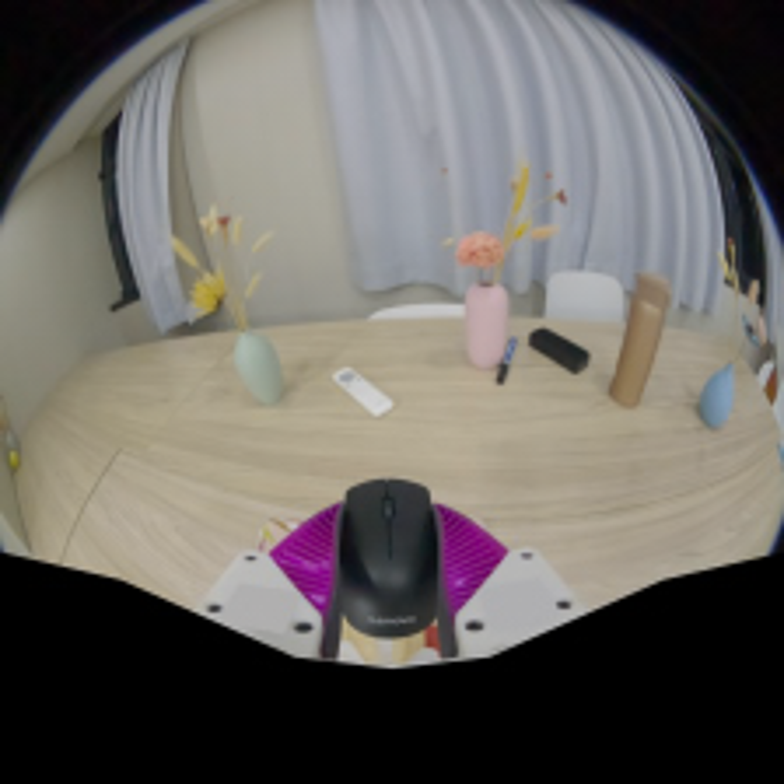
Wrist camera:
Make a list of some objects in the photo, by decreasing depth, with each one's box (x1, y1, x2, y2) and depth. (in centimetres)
1. white chair: [546, 270, 623, 322]; 88.6 cm
2. white remote control: [332, 368, 392, 416]; 50.4 cm
3. black case: [528, 329, 588, 374]; 50.1 cm
4. light green vase: [234, 332, 284, 406]; 43.7 cm
5. pink vase: [466, 284, 508, 368]; 43.5 cm
6. yellow dried flower: [192, 273, 228, 315]; 36.9 cm
7. pink flower: [455, 231, 504, 270]; 36.0 cm
8. brown cylinder: [609, 273, 672, 406]; 34.9 cm
9. yellow dried flower: [172, 234, 200, 270]; 29.2 cm

